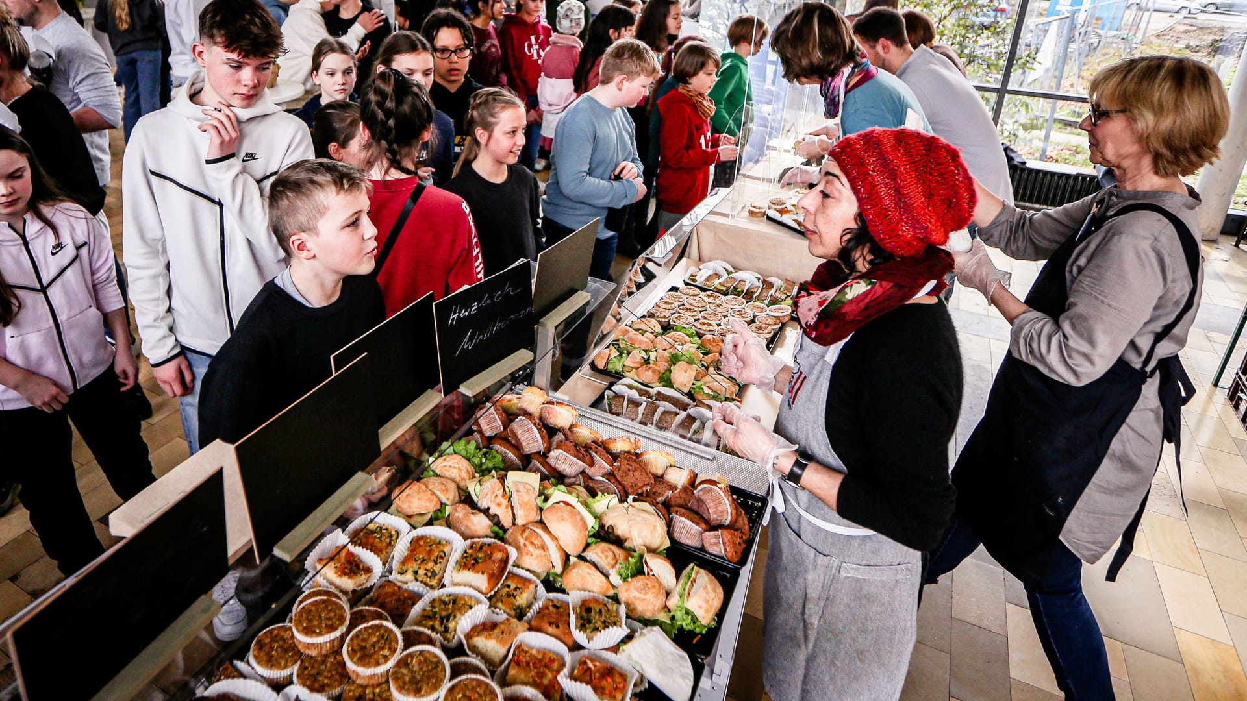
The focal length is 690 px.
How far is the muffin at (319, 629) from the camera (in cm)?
130.1
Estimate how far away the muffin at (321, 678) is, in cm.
126.5
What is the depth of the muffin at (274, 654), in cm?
125.6
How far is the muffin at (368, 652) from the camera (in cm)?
128.8
